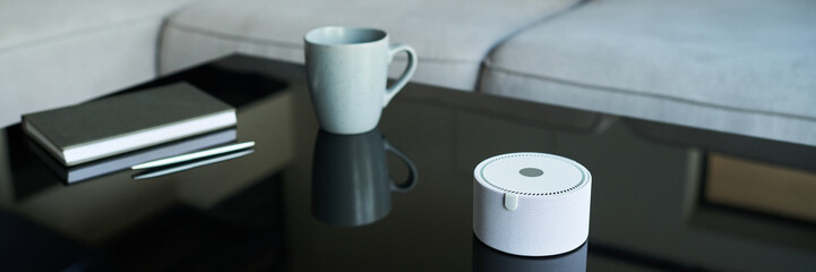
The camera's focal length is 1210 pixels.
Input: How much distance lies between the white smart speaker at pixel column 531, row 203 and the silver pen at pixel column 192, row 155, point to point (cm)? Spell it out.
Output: thirty-seven centimetres
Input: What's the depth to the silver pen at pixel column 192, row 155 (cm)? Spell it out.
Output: one hundred thirteen centimetres
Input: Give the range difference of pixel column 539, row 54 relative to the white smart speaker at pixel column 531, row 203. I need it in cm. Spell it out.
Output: sixty-two centimetres
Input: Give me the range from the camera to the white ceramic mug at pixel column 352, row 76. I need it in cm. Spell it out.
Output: one hundred fifteen centimetres
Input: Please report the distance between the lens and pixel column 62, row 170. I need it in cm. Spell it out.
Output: one hundred ten centimetres
